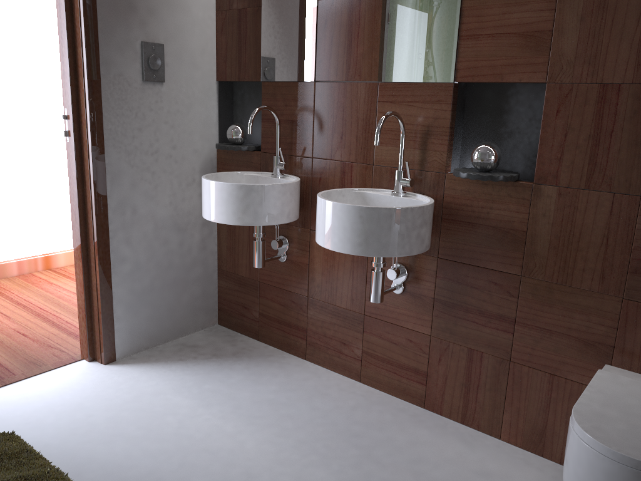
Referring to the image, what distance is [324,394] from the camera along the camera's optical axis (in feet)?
7.65

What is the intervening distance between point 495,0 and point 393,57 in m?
0.41

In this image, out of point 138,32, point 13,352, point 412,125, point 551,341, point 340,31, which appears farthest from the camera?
point 13,352

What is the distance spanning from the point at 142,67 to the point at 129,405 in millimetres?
1408

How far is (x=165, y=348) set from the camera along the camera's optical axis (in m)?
2.70

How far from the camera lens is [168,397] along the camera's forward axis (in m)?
2.26

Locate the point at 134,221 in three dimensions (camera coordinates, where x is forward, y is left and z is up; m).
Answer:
(2.50, 0.84, 0.09)

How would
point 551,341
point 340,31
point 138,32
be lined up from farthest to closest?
point 138,32, point 340,31, point 551,341

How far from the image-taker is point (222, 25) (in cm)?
262

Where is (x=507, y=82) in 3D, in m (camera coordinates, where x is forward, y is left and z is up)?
(1.84, -0.62, 0.52)

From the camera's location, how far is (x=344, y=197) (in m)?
2.14

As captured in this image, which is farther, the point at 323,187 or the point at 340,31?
the point at 323,187

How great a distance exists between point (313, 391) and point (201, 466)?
2.09ft

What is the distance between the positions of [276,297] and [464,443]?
1.09 metres

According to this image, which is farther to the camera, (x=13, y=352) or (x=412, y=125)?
(x=13, y=352)

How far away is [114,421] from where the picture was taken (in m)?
2.07

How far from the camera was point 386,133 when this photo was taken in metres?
2.15

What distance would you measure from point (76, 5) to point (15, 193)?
6.09 feet

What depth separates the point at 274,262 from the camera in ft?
8.70

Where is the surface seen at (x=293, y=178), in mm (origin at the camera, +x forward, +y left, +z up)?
(2437, 117, 271)

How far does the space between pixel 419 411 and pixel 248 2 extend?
6.29 ft

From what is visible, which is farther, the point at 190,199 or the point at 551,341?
the point at 190,199

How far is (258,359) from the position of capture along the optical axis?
8.61ft
